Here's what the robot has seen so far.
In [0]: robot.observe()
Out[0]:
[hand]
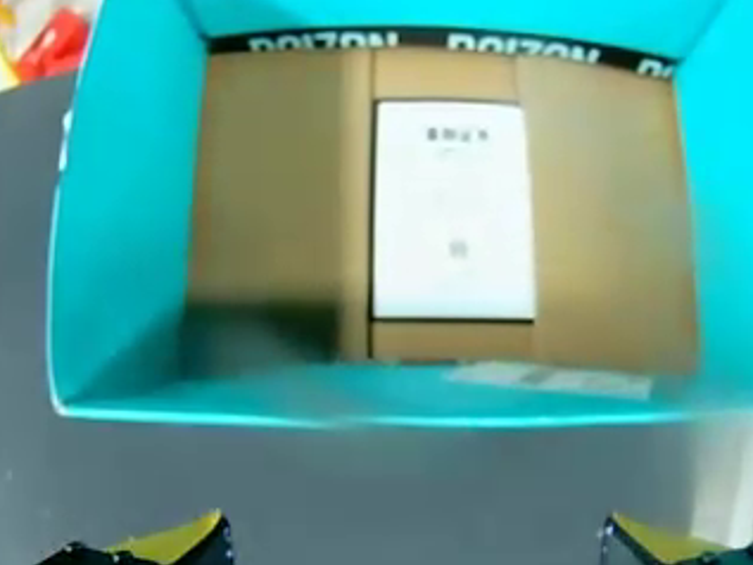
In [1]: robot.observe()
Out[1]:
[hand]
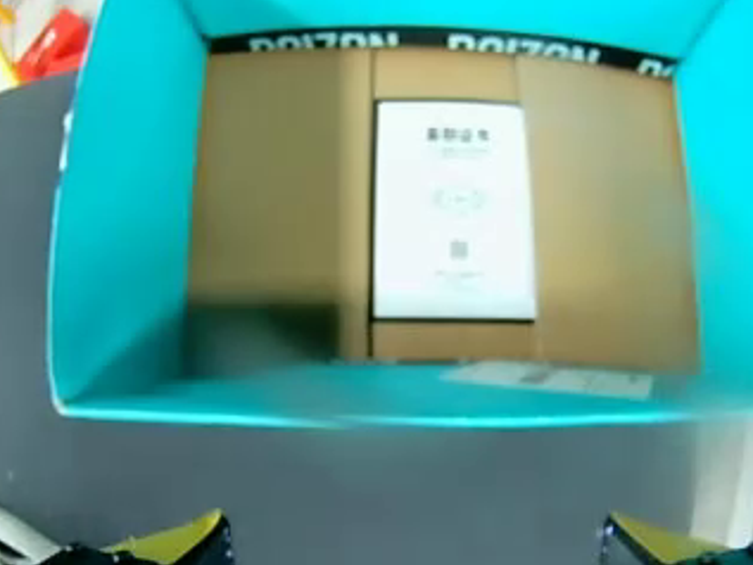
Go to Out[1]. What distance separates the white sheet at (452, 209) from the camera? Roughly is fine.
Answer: The depth is 35 centimetres.
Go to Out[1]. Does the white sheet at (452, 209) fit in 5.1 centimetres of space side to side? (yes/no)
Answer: no
